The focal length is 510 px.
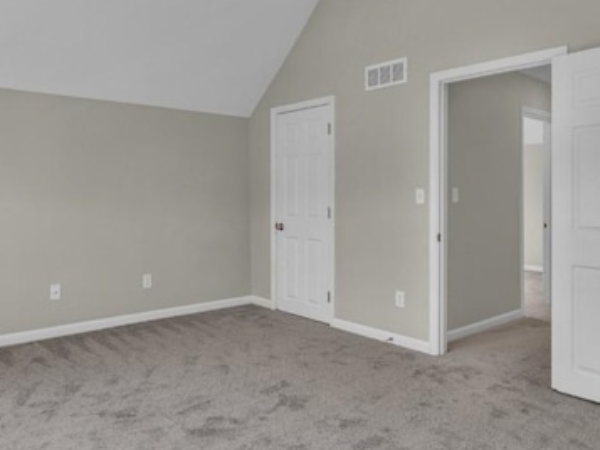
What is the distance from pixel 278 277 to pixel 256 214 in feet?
2.43

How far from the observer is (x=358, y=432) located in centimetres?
264

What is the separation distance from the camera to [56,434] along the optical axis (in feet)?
8.22

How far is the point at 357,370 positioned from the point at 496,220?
2.13 meters

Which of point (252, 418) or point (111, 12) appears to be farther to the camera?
point (111, 12)

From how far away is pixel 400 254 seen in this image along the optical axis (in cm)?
407

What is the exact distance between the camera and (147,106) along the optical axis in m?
4.62

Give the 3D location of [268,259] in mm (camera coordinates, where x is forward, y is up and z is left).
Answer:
(5309, -352, 351)

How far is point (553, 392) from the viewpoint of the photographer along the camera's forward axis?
128 inches

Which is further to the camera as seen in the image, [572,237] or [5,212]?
[5,212]

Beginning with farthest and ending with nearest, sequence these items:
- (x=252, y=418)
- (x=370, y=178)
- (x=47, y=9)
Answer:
1. (x=370, y=178)
2. (x=47, y=9)
3. (x=252, y=418)

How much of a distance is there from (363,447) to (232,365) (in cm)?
132

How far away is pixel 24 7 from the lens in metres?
3.37

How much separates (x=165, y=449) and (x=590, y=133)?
112 inches

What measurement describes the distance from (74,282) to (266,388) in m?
2.10

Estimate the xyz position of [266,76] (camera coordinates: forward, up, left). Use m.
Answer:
(5.05, 1.51, 0.35)

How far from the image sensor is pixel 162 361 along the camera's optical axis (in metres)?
3.60

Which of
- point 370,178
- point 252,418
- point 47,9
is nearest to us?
point 252,418

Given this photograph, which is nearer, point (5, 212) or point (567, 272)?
point (567, 272)

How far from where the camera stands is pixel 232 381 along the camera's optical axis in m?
3.26

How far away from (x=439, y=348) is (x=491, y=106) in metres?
2.22

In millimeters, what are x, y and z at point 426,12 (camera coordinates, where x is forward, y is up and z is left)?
(3808, 1596, -930)

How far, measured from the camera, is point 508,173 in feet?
16.0
